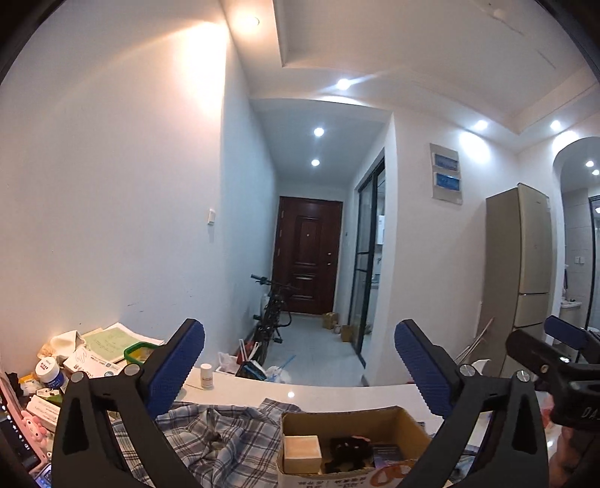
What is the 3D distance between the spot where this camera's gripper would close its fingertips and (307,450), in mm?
260

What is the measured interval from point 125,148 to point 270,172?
8.844ft

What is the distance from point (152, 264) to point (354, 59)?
5.851 ft

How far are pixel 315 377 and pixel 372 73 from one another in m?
2.630

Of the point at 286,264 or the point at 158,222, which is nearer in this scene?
the point at 158,222

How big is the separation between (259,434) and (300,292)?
12.950ft

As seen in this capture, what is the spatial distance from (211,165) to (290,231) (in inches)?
120.81

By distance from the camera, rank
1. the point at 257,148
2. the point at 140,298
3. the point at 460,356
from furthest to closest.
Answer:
1. the point at 257,148
2. the point at 460,356
3. the point at 140,298

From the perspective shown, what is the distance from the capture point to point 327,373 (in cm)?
201.9

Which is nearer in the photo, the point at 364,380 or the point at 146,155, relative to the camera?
the point at 146,155

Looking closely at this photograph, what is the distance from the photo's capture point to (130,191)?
62.1 centimetres

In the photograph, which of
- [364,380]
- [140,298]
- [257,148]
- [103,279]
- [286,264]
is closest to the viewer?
[103,279]

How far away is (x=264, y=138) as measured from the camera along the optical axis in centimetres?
247.5

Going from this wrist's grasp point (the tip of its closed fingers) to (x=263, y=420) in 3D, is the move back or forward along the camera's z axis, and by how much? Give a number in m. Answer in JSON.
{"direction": "forward", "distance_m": 0.235}

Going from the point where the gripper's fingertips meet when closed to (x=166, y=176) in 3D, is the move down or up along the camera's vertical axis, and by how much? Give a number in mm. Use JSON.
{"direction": "up", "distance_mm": 365}

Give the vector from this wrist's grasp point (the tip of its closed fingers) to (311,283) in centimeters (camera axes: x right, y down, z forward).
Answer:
(21.2, 52.1, 412.5)

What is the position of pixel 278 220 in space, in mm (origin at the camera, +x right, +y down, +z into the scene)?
(-390, -627, 4298)

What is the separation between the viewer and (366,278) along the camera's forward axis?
8.656 ft

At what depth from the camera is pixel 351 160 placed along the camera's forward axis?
2.902m

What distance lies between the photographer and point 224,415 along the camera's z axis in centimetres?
35.2

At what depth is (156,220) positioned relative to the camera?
2.656 feet

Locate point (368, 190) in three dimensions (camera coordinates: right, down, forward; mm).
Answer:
(893, -818, 2828)

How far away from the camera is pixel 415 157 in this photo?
1588 millimetres

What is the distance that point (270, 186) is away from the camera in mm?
3272

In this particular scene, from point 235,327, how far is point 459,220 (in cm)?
225.0

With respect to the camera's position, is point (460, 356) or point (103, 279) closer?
point (103, 279)

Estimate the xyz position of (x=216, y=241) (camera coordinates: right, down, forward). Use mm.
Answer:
(-572, -80, 1512)
